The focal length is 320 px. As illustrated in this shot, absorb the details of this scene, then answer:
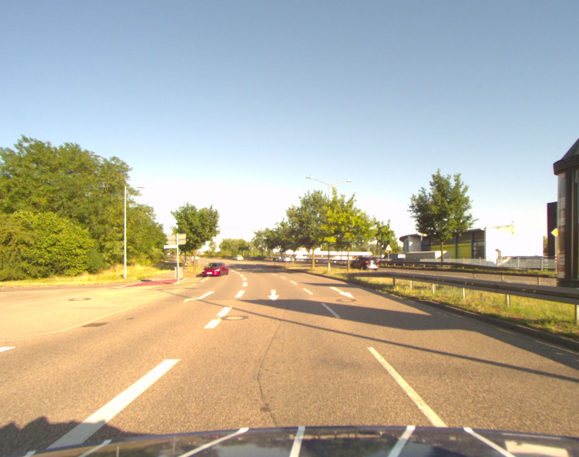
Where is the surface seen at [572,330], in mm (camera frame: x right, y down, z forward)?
(5617, 2019, 5980)

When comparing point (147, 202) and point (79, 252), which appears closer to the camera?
point (79, 252)

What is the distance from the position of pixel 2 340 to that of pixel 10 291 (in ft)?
51.4

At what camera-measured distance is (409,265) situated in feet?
121

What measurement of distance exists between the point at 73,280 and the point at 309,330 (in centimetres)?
2555

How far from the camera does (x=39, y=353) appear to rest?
20.4 ft

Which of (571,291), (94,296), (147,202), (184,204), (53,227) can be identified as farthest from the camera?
(147,202)

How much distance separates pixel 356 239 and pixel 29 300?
22682mm

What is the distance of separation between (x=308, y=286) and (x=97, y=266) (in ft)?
71.1

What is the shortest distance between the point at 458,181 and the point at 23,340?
33.5 meters

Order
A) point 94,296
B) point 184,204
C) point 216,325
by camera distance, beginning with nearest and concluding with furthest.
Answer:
point 216,325 → point 94,296 → point 184,204

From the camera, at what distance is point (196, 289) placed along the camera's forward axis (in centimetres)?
1921

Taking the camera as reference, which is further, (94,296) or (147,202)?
(147,202)

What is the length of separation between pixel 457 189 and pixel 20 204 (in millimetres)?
46637

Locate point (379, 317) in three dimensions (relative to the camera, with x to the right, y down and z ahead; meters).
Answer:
(2.63, 2.58, 9.02)

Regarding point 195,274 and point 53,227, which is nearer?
point 53,227

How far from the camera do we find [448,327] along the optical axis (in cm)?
749

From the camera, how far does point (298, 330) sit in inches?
306

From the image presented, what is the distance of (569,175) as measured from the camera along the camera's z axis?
9.91 m

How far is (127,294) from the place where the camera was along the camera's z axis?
1629 cm

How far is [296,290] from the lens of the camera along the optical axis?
16949 mm

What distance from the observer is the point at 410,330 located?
7.22 m

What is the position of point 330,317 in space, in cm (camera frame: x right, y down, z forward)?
(125, 265, 929)
